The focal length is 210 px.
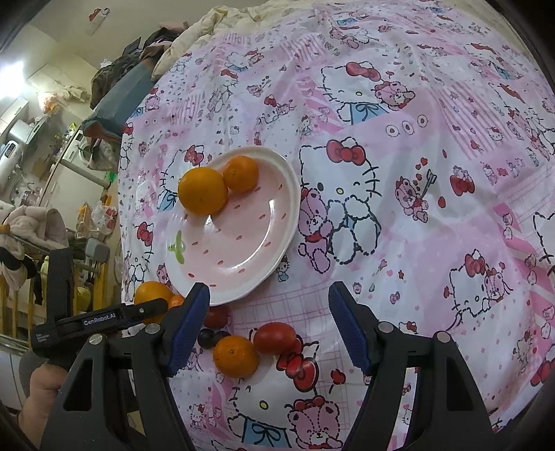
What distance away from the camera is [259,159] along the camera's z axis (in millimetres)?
250

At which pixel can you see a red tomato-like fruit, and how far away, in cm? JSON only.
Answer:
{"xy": [274, 337], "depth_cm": 16.4}

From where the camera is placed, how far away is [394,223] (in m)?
0.169

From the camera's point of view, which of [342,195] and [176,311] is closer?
[176,311]

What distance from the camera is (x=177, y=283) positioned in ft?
0.768

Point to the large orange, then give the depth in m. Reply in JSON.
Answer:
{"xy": [152, 295], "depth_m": 0.227}

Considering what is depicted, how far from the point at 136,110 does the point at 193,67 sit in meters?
0.225

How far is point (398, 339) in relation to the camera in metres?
0.063

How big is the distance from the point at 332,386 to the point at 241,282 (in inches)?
5.20

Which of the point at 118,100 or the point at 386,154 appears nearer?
the point at 386,154

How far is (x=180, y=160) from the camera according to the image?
35.4 cm

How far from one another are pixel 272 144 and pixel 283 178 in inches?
2.84

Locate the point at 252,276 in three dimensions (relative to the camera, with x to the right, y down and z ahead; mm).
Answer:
(-16, 44, 203)

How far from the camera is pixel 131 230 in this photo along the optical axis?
0.334 metres

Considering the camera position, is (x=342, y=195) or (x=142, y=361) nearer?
(x=142, y=361)

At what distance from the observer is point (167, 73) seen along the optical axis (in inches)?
18.43

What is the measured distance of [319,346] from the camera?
0.497ft

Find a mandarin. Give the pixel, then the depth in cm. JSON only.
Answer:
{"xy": [236, 355], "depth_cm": 16.7}

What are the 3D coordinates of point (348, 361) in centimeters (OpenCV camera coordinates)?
(5.9, 9.7, 13.0)

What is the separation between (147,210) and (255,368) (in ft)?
1.009
